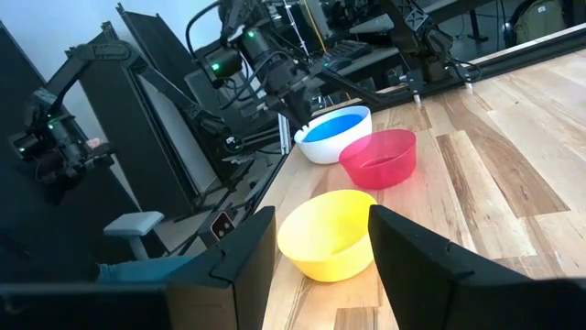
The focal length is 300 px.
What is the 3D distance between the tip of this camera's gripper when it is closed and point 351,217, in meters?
0.28

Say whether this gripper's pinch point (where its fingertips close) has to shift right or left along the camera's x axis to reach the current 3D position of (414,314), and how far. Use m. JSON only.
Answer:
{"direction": "right", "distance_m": 0.019}

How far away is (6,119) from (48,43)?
108.2 centimetres

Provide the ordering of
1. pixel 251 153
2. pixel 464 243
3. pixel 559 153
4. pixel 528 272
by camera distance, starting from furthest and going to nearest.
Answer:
pixel 251 153 → pixel 559 153 → pixel 464 243 → pixel 528 272

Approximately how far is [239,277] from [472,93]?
67.9 centimetres

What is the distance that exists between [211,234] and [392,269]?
0.38 meters

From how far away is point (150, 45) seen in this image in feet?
8.20

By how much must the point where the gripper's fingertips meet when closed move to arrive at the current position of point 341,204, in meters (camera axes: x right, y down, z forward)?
(0.044, 0.030, 0.272)

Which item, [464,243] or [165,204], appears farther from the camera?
[165,204]

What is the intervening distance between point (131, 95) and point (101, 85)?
0.27m

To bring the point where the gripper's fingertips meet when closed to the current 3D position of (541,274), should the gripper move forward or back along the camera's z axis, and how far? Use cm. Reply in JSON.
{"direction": "forward", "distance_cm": 13.2}

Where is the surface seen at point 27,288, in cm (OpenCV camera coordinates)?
(-3.2, 1.4, 3.4)

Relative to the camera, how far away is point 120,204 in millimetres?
2209

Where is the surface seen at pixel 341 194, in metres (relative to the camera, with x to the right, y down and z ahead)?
(0.055, 0.036, 0.379)

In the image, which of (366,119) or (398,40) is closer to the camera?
(366,119)

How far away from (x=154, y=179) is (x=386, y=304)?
113.65 inches

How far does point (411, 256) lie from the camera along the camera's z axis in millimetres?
74

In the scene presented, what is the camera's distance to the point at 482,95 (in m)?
0.57

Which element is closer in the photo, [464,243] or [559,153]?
[464,243]

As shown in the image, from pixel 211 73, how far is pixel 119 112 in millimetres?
2507

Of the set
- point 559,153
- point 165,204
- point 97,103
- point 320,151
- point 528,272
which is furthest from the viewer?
point 165,204

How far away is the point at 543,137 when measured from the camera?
39.1 centimetres

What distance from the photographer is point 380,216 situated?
0.305 ft

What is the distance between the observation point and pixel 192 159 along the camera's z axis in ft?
9.65

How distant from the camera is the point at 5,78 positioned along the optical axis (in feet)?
5.12

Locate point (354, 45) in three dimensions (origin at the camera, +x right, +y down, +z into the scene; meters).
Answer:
(0.235, -0.508, 1.241)

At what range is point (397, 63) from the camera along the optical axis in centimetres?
109.3
